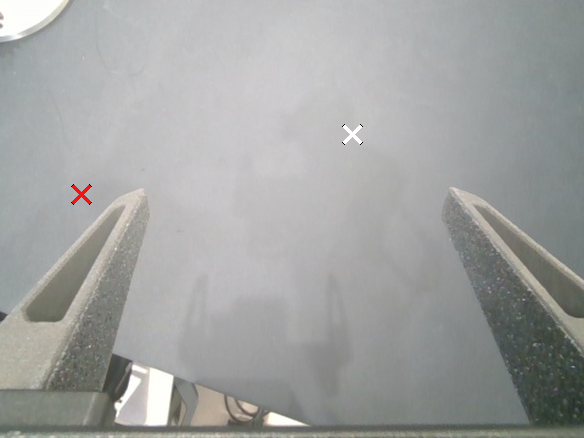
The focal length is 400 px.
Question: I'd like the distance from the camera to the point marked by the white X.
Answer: It's about 0.339 m away.

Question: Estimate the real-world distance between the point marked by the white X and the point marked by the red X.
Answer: I'd say 0.229 m.

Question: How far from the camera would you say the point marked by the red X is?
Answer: Depth: 0.307 m.

